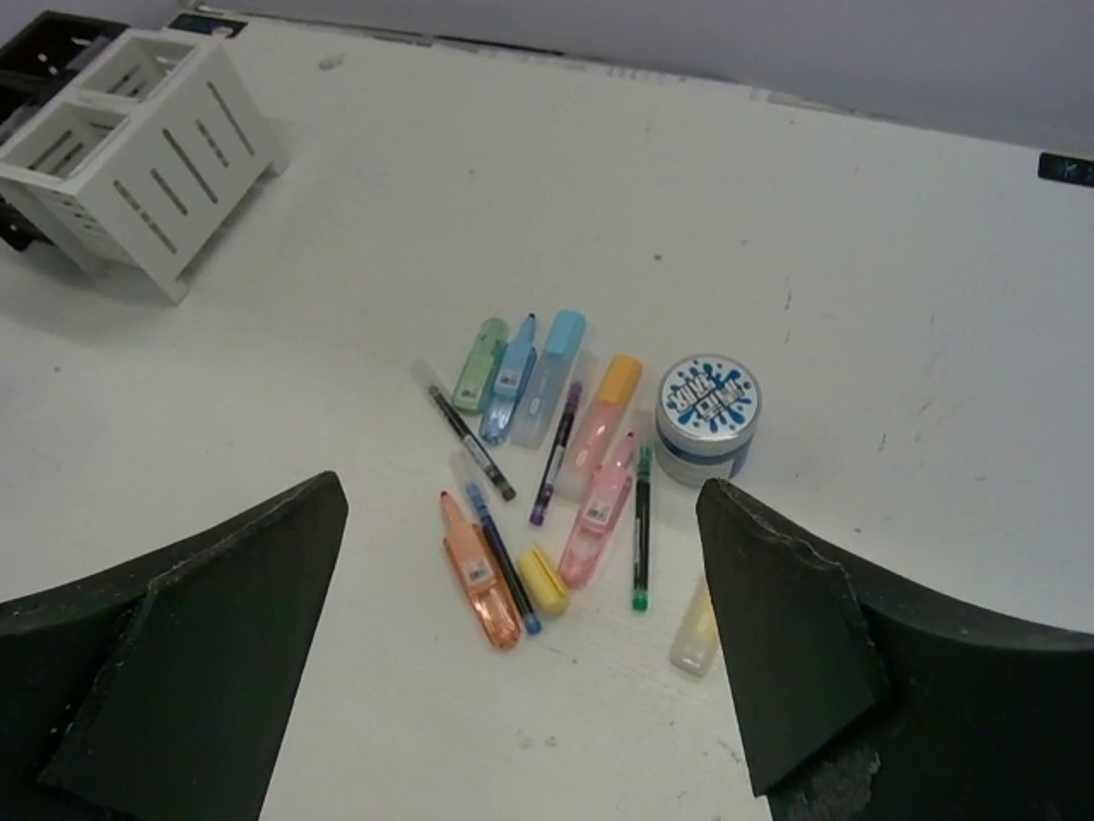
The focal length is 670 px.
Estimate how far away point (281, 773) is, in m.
0.402
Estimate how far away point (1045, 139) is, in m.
0.593
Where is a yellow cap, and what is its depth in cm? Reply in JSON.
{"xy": [549, 590], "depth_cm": 41.7}
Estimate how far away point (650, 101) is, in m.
0.657
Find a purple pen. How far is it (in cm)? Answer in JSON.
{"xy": [583, 366], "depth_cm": 51.6}
